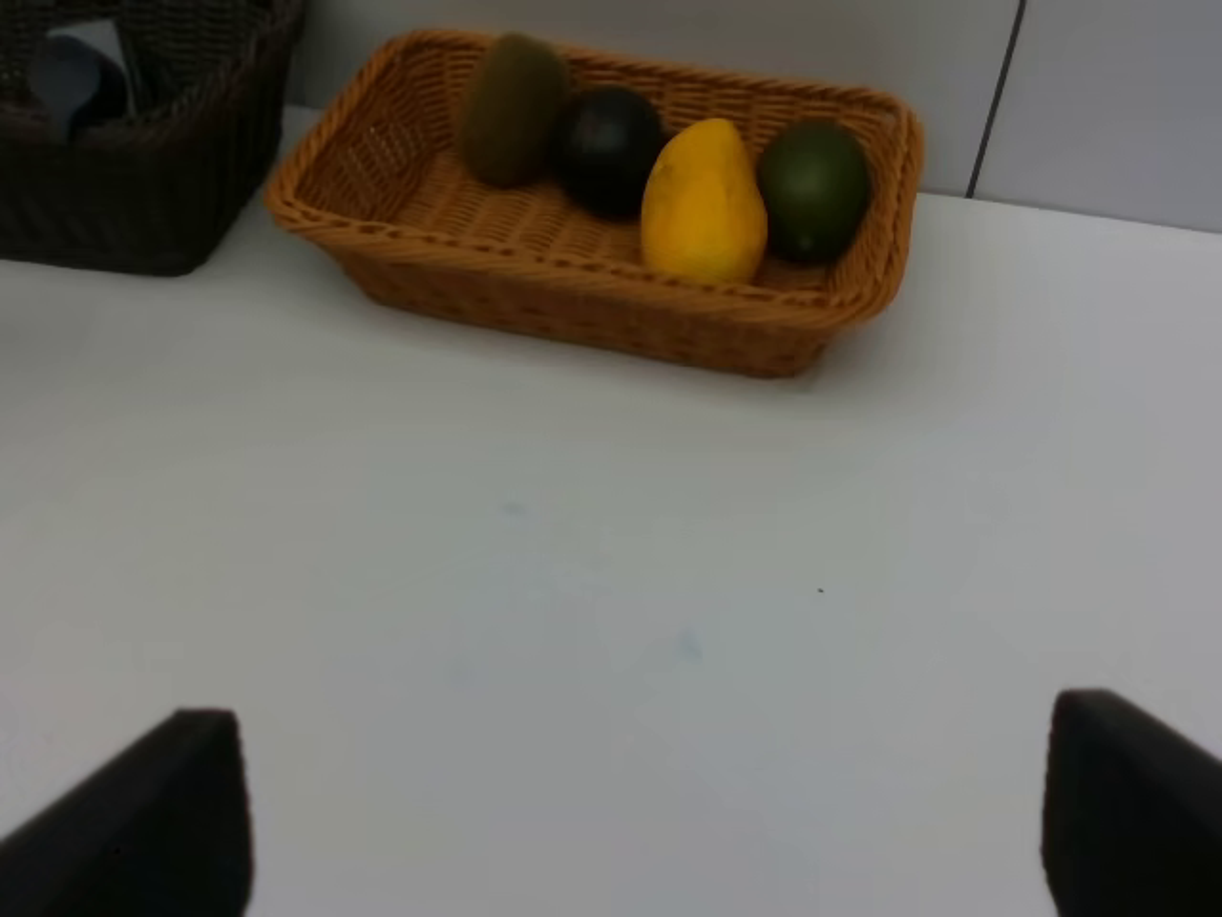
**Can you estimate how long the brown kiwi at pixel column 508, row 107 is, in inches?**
3.2 in

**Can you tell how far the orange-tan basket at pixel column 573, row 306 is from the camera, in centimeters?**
55.1 cm

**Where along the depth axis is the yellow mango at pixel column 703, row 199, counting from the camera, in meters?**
0.559 m

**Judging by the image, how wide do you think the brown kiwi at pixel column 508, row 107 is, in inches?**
2.2 in

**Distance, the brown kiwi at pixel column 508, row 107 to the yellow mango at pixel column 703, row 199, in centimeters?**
13.3 cm

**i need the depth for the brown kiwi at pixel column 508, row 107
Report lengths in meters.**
0.622 m

